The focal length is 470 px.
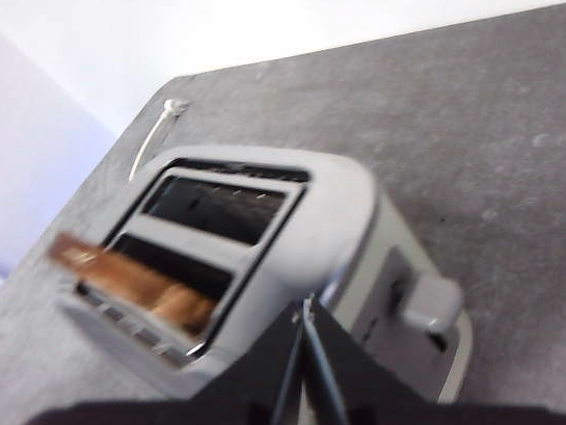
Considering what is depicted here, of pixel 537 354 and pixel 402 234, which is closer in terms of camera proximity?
pixel 402 234

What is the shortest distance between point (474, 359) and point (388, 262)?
0.150 metres

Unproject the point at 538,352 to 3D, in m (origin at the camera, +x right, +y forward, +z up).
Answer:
(0.170, 0.305, -0.094)

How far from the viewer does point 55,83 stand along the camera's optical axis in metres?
1.142

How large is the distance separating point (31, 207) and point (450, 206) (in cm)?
105.9

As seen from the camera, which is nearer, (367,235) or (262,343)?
(262,343)

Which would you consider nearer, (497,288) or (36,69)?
(497,288)

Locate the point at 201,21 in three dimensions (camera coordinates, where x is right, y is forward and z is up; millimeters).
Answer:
(-141, 833, 333)

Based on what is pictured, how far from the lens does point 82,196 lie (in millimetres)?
927

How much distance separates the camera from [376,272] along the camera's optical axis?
223 mm

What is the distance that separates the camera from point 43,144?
1.146 m

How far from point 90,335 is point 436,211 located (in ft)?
0.979

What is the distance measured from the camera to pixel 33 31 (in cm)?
111.6

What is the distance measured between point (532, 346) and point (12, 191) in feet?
3.786

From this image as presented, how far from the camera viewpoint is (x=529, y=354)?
30.7 cm

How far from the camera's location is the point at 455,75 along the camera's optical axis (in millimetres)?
521

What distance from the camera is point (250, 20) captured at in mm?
771

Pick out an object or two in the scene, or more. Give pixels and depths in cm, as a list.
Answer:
- lever knob (426,302): 22.3 cm
